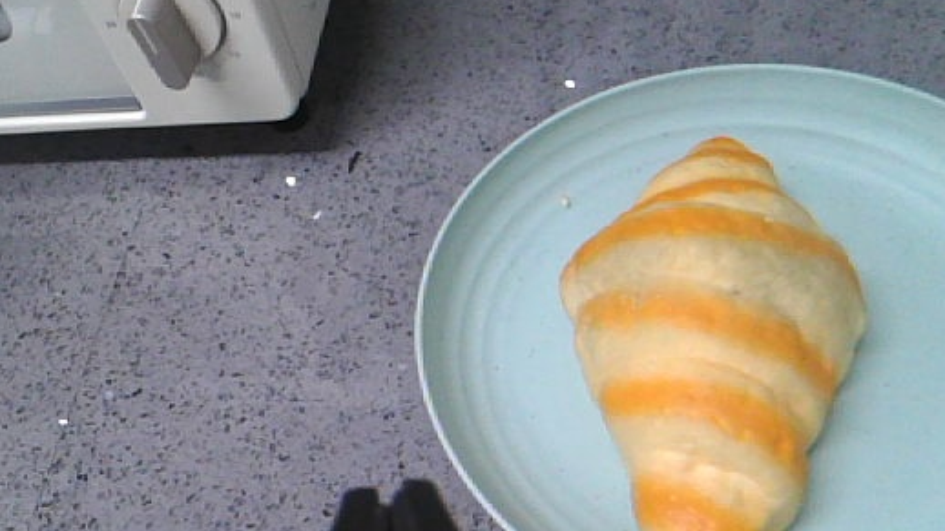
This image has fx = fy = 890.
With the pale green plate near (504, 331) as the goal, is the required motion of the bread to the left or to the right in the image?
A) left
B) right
A)
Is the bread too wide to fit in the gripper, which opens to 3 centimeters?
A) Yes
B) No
A)
